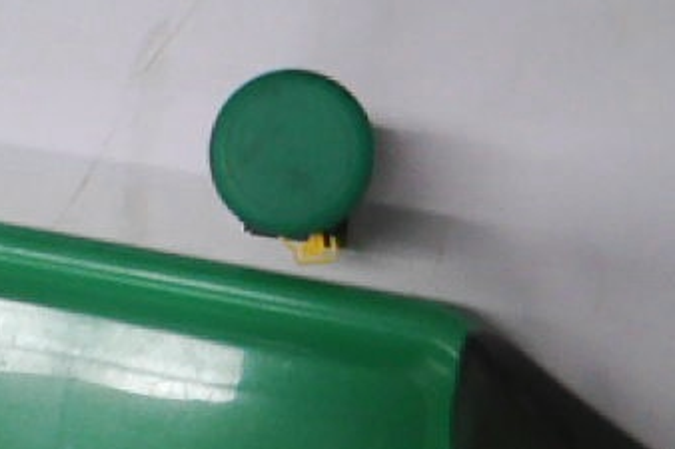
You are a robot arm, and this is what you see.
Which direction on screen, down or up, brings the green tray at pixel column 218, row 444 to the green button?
Up.
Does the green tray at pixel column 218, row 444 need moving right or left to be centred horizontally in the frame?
Right.
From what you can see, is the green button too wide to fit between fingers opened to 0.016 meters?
Yes.
